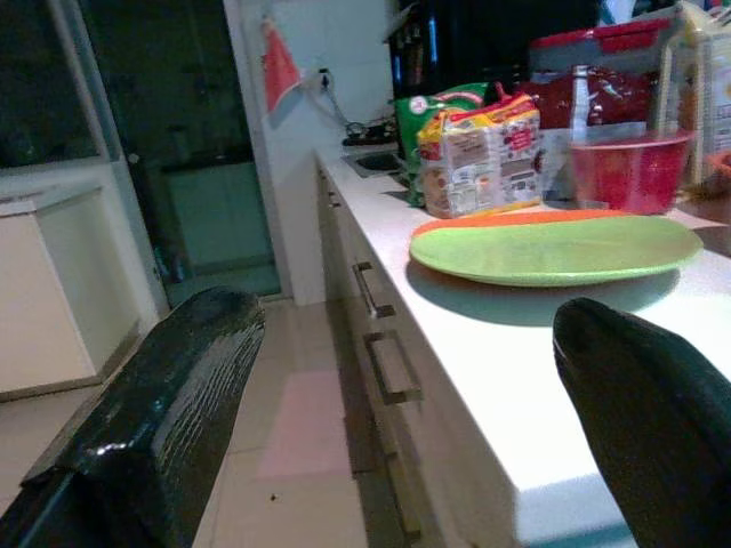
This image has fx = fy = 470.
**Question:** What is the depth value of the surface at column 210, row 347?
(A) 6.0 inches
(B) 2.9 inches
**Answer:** (B)

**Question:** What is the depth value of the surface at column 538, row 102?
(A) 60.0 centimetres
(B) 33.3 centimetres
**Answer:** (A)

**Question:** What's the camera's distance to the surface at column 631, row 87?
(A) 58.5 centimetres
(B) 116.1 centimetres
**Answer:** (A)

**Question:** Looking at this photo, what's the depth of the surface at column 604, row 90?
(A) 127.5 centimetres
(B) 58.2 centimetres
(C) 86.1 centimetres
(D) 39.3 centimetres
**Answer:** (B)

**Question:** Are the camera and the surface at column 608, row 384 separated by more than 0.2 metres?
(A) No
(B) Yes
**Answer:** (A)

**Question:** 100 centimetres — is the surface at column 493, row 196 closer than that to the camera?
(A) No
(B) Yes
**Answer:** (B)

